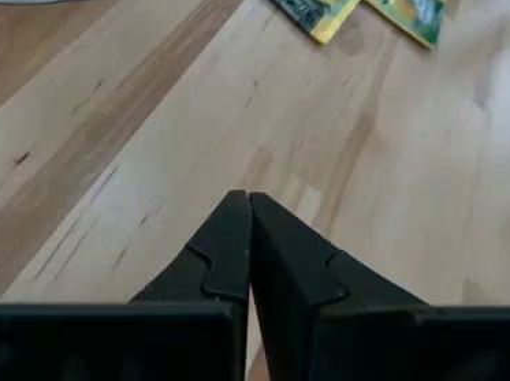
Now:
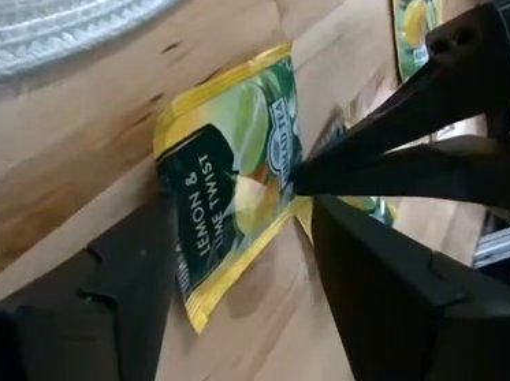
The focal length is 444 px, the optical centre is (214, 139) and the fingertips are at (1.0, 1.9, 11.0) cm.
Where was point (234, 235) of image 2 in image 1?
[322, 5]
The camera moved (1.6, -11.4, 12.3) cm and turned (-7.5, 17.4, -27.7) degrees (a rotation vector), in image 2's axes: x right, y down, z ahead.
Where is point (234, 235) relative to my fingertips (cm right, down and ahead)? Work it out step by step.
Same point in image 1: (322, 5)
Lens distortion: small
Without the rotation = (322, 5) rotated by (7.5, -17.4, 27.7) degrees = (255, -17)
Shift in y = -17 - 235 = -252 px
Pixels from centre = -17 - 139 = -156 px
Depth = (focal length * move down - pixels from centre * move ahead) / shift = (444 * (-11.4) - (-156) * 12.3) / (-252) = (-5061.6 - (-1918.8)) / (-252) = -3142.8 / (-252) = 12.5 cm
Right of the camera = (x - centre x) * depth / focal length = (234 - 214) * 12.5 / 444 = 0.6 cm
Down from the camera = (y - centre y) * depth / focal length = (235 - 139) * 12.5 / 444 = 2.7 cm
From the fingertips = (right, down, depth) - fingertips = (0.6, 2.7, 12.5) - (1.0, 1.9, 11.0) = (-0.4, 0.8, 1.5) cm
Between the fingers? maybe
